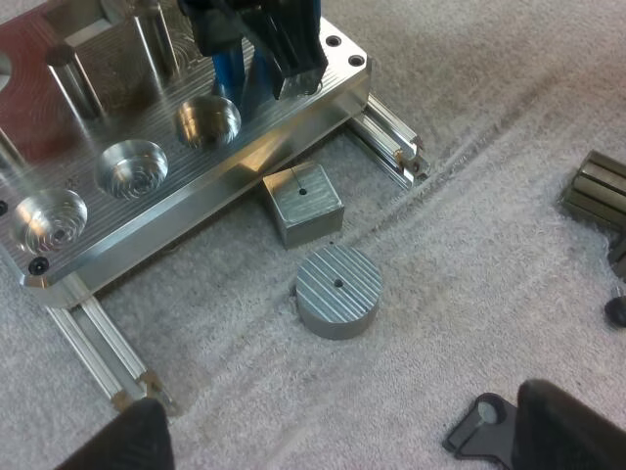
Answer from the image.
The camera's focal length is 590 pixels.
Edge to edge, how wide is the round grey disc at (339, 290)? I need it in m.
The round grey disc at (339, 290): about 0.050 m.
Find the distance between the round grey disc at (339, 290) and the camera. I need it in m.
The camera is 0.340 m from the round grey disc at (339, 290).
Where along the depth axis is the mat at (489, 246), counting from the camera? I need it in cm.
38.6 cm or so.
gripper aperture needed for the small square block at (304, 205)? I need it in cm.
Maybe 4.3 cm.
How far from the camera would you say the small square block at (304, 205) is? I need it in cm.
It's about 36.4 cm away.
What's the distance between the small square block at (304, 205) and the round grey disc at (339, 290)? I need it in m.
About 0.060 m, straight-line.
